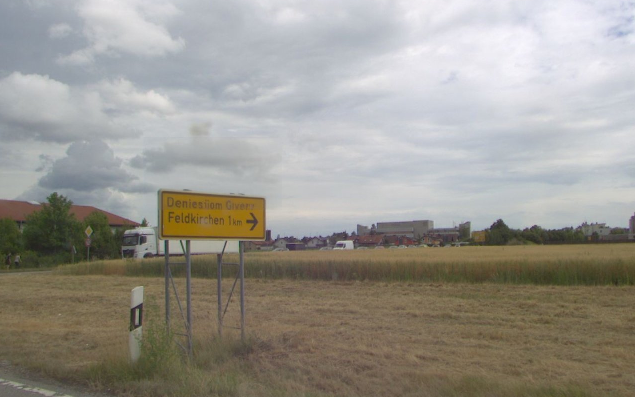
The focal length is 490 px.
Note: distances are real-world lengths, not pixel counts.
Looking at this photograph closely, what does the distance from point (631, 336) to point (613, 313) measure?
238 centimetres

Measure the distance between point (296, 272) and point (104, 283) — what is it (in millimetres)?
8681

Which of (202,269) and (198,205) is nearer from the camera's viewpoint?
(198,205)

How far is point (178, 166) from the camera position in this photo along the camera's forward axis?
22.7 feet

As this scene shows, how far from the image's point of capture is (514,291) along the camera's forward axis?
15.9 meters

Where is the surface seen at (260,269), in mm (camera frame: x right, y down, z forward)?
(-2798, 3354, 23774)

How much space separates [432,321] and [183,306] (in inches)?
267

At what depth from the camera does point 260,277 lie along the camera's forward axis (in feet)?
76.9

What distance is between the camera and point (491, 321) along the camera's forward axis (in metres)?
9.70

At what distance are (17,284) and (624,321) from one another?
75.7 ft

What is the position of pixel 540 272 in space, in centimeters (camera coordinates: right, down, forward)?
(843, 270, 1831)

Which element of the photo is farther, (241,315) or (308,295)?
(308,295)

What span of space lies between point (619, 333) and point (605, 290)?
7807 mm

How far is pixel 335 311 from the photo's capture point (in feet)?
39.2

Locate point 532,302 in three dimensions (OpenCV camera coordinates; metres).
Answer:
(5.22, 2.44, 11.72)

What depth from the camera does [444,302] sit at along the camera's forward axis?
1274 centimetres

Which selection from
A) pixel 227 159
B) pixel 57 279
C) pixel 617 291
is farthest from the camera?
pixel 57 279

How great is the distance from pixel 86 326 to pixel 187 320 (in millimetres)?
2122

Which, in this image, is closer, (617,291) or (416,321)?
(416,321)

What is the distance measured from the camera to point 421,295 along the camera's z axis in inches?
602

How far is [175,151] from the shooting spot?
22.6ft

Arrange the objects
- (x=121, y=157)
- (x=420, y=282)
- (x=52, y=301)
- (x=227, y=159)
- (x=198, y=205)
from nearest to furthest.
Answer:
(x=121, y=157), (x=198, y=205), (x=227, y=159), (x=52, y=301), (x=420, y=282)

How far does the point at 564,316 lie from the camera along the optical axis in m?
10.3
